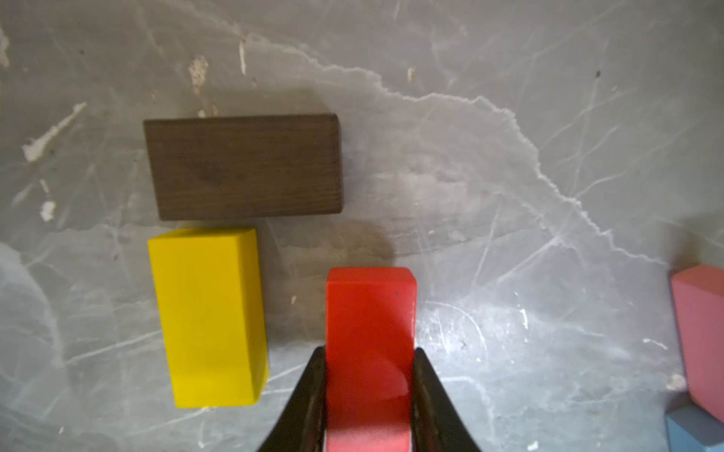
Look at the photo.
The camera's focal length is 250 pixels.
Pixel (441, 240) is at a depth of 10.0 cm.
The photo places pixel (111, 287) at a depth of 9.9 cm.
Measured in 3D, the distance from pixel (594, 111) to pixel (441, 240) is 7.2 cm.
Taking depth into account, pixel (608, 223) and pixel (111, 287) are 19.8 cm apart.
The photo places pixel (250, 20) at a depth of 8.5 cm.
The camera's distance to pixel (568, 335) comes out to 10.9 cm.
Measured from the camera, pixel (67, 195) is 9.3 cm away.
